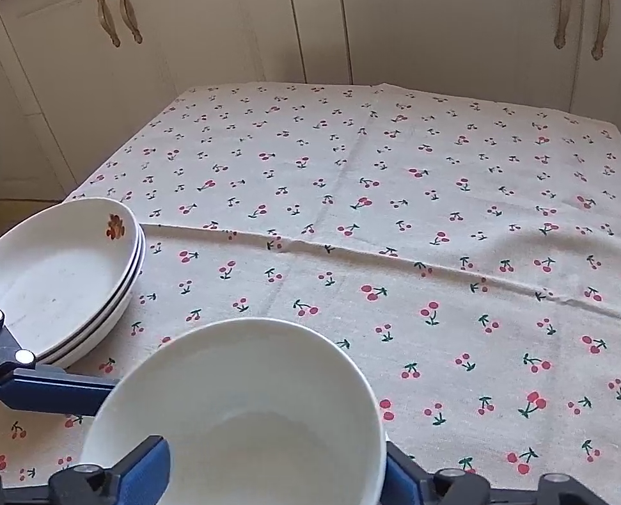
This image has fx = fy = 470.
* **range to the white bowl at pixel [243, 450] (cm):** 15.3
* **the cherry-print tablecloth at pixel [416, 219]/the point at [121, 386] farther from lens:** cherry-print tablecloth at pixel [416, 219]
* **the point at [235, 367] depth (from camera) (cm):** 16.0
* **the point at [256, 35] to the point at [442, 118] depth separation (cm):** 32.4
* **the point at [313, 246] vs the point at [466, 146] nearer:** point at [313, 246]
